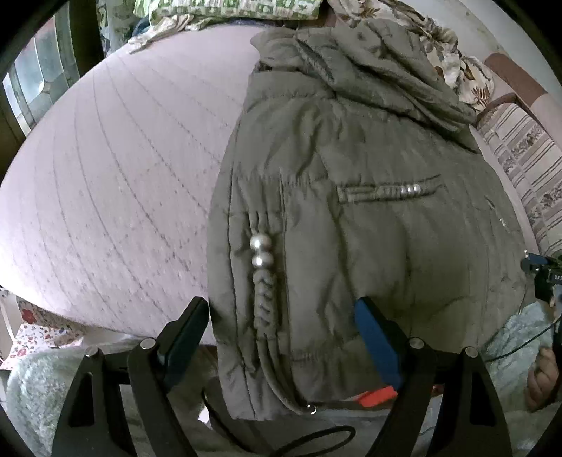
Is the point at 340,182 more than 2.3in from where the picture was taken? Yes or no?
yes
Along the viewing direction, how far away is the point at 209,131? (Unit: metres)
0.170m
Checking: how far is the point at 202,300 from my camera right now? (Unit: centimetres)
10.4cm
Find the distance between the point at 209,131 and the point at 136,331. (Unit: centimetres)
17.4cm
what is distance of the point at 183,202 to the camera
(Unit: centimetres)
14.0cm
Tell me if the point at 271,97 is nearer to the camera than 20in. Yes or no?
yes
